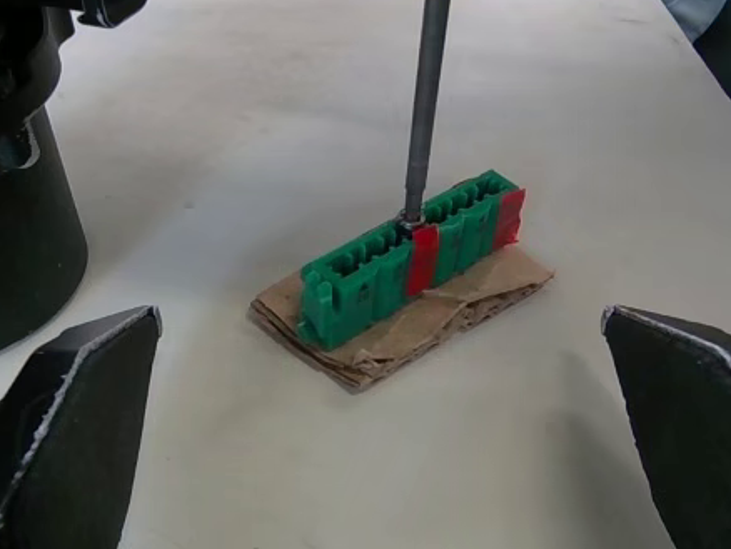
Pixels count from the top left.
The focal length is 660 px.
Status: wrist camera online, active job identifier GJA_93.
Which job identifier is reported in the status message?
GJA_93
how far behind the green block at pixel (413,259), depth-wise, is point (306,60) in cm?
7.9cm
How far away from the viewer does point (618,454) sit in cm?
10.2cm
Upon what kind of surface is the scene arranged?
The scene is arranged on a smooth, pale, off-white surface.
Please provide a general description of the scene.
A green plastic piece with a row of openings along its top rests on a piece of brown cardboard, and red strips are attached to its side. A thin, dark rod extends down from above to the top of the piece. Dark gripper fingers are visible at the left and right edges, and a black cylindrical object stands at the upper left.
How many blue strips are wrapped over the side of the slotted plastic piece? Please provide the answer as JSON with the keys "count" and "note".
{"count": 0, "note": "The strips are red rather than blue; two red strips are visible."}
